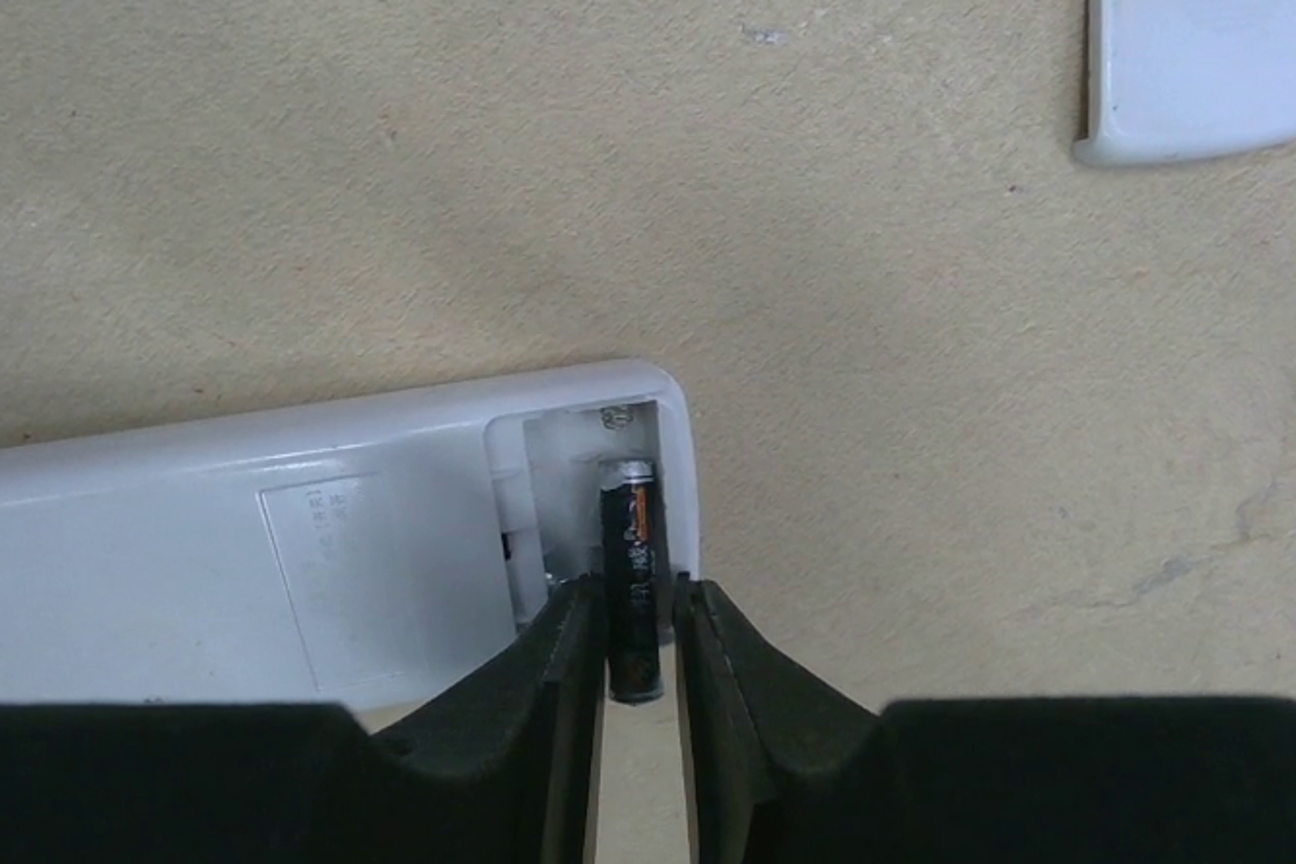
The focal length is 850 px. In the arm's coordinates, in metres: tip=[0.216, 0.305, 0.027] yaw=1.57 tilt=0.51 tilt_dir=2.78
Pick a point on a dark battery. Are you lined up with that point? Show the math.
Dark battery: at (628, 484)
Going straight down, the gripper lands at: (642, 576)
Gap right in the image ≈ -0.002 m
Gap up in the image ≈ 0.018 m
Image right, in the arm's axes = (cos(yaw), sin(yaw)) = (cos(1.57), sin(1.57)) = (0.001, 1.000)
Image up, in the arm's axes = (-sin(yaw), cos(yaw)) = (-1.000, 0.001)
Move = gap right * image right + gap up * image up = -0.002 * (0.001, 1.000) + 0.018 * (-1.000, 0.001) = (-0.018, -0.002) m
Goal = tip + move = (0.216, 0.305) + (-0.018, -0.002) = (0.198, 0.303) m
Length of the move = sqrt((-0.018)^2 + (-0.002)^2) = 0.018 m
Lined up (within 0.02 m)? 0.018 < 0.02, so yes
